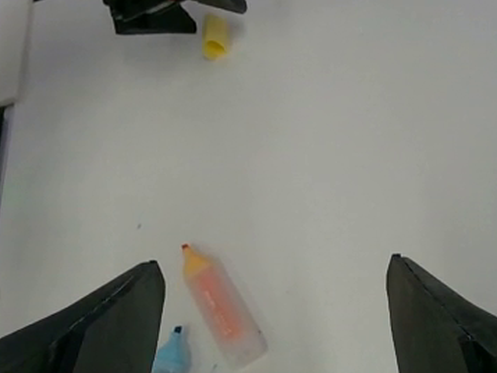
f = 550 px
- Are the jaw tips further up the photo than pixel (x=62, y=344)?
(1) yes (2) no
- 1
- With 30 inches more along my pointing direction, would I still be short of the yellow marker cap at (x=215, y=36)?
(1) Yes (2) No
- 2
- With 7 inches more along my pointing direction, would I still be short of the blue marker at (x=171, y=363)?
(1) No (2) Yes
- 1
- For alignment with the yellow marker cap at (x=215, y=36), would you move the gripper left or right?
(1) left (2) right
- 1
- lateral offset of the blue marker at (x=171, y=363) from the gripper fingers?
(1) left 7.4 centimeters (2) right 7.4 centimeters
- 1
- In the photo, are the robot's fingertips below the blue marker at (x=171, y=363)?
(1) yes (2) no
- 2
